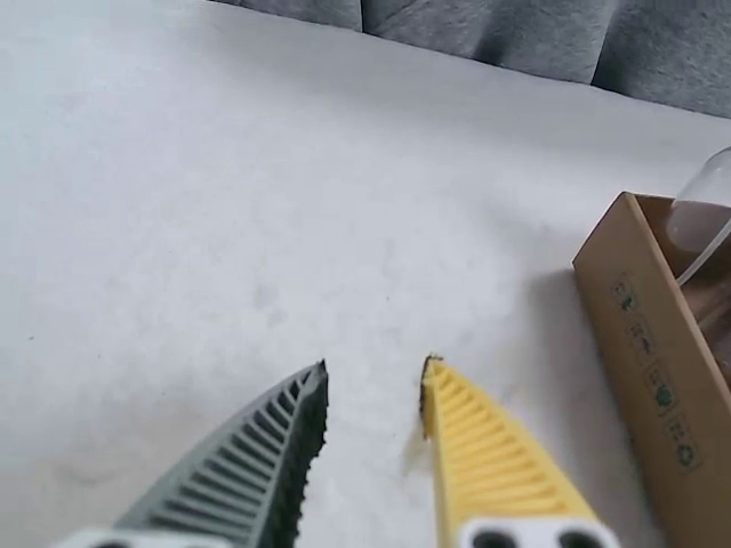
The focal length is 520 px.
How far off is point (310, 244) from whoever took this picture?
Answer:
0.235 meters
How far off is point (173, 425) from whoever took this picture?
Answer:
0.181 meters
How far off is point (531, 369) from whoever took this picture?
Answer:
0.223 meters
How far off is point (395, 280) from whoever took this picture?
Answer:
0.234 meters
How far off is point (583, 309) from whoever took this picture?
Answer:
0.246 meters
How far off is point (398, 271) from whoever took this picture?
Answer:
0.237 meters
